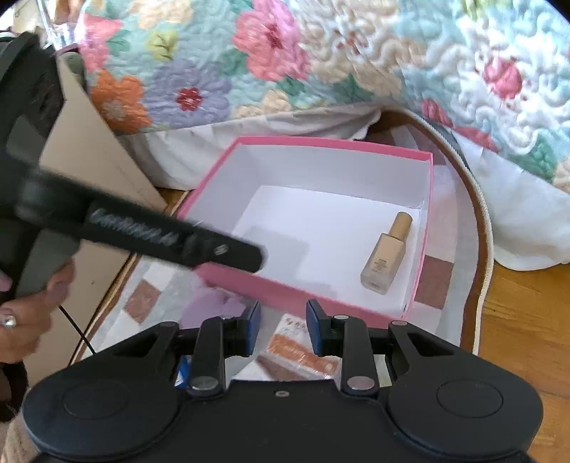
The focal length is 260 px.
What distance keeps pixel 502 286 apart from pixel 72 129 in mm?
666

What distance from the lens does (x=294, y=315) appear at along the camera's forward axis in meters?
0.286

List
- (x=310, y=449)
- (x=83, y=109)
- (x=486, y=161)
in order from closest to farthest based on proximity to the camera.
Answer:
(x=310, y=449), (x=486, y=161), (x=83, y=109)

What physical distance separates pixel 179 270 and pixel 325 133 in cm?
32.7

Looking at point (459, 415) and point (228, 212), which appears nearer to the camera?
point (459, 415)

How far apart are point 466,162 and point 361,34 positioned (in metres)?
0.180

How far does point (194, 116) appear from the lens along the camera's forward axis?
40.2 cm

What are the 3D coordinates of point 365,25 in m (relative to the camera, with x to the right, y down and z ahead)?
(0.078, -0.206, 0.175)

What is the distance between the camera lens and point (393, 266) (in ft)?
0.926

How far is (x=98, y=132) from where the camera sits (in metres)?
0.334

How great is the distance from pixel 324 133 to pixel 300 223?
159 mm

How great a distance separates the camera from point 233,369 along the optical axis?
29.8 cm

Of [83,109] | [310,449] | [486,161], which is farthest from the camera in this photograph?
[83,109]

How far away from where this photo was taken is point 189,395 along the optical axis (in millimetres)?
52

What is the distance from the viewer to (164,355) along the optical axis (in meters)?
0.067

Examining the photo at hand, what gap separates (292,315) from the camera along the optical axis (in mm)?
287

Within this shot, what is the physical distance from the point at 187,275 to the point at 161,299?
59 millimetres

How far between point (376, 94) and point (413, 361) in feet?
1.019

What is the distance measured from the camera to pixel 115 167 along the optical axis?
1.266 ft

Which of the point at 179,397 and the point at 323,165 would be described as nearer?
the point at 179,397

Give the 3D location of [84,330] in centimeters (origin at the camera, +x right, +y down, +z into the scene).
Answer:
(-38.3, 16.5, 38.9)

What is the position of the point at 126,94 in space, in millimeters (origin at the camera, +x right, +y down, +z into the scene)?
(-276, -267, 352)

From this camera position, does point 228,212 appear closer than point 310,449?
No
